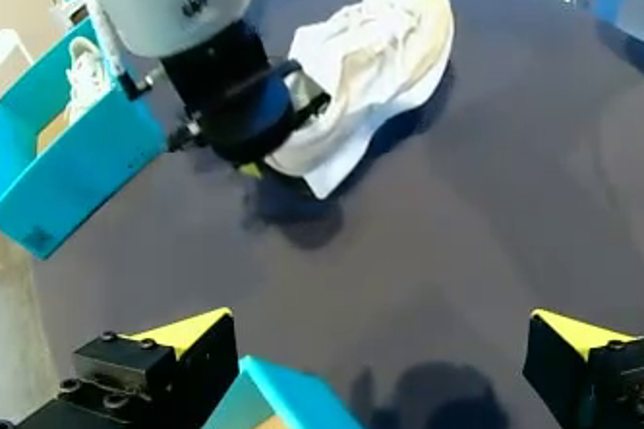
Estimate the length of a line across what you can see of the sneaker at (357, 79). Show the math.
Actual size ≈ 13.4 cm
Edges: (307, 26), (392, 116)
Apparent size = √((392 − 307)² + (116 − 26)²) = 124 px
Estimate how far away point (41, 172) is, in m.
0.416
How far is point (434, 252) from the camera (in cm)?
40.9
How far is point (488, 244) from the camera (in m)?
0.404
